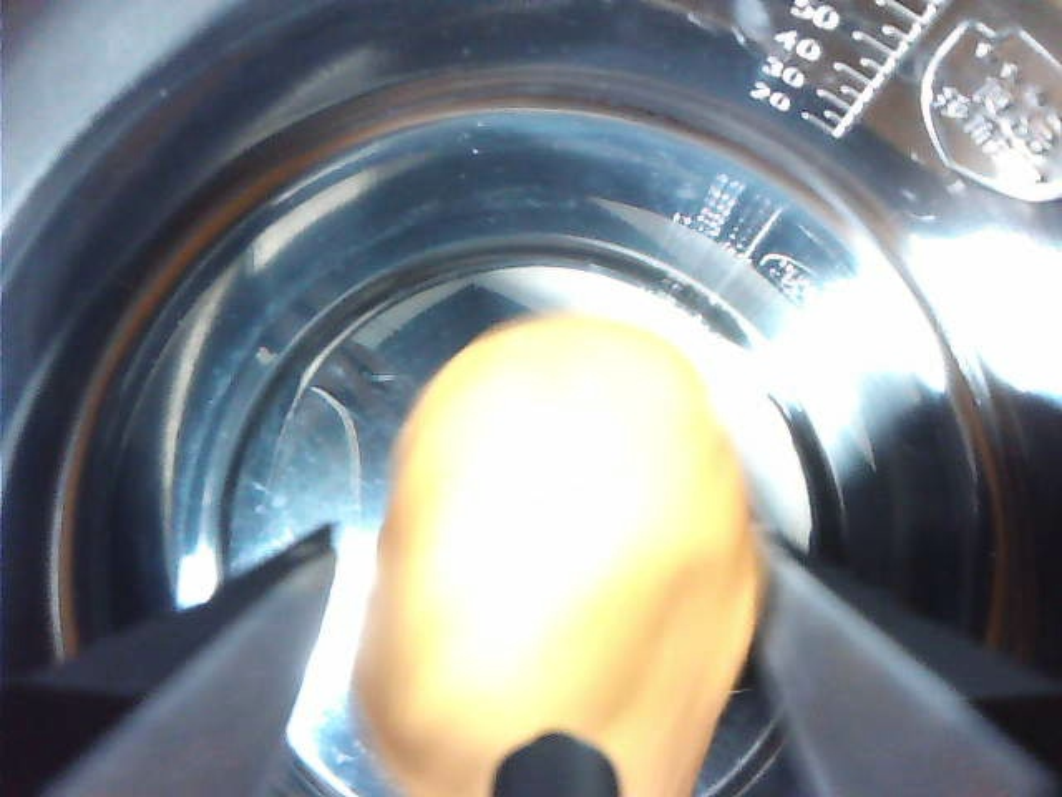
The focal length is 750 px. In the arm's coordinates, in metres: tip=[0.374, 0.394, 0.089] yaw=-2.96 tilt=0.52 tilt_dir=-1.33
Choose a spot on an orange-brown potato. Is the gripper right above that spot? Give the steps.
Orange-brown potato: at (565, 532)
Spot straight below the gripper: (543, 540)
Gap right in the picture ≈ 0.003 m
Gap up in the picture ≈ 0.002 m
Picture right, in the arm's axes = (cos(yaw), sin(yaw)) = (cos(-2.96), sin(-2.96)) = (-0.984, -0.181)
Picture up, in the arm's axes = (-sin(yaw), cos(yaw)) = (0.181, -0.984)
Move = gap right × picture right + gap up × picture up = 0.003 × (-0.984, -0.181) + 0.002 × (0.181, -0.984) = (-0.003, -0.003) m
New position = tip + move = (0.374, 0.394) + (-0.003, -0.003) = (0.371, 0.391) m
Length of the move = √((-0.003)² + (-0.003)²) = 0.004 m
Lined up (within 0.02 m)? 0.004 < 0.02, so yes
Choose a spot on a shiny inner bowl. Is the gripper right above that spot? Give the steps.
Shiny inner bowl: at (165, 264)
Spot straight below the gripper: (543, 540)
Gap right in the picture ≈ -0.072 m
Gap up in the picture ≈ 0.051 m
Picture right, in the arm's axes = (cos(yaw), sin(yaw)) = (cos(-2.96), sin(-2.96)) = (-0.984, -0.181)
Picture up, in the arm's axes = (-sin(yaw), cos(yaw)) = (0.181, -0.984)
Move = gap right × picture right + gap up × picture up = -0.072 × (-0.984, -0.181) + 0.051 × (0.181, -0.984) = (0.080, -0.037) m
New position = tip + move = (0.374, 0.394) + (0.080, -0.037) = (0.454, 0.357) m
Length of the move = √(0.080² + (-0.037)²) = 0.088 m
Lined up (within 0.02 m)? 0.088 ≥ 0.02, so no
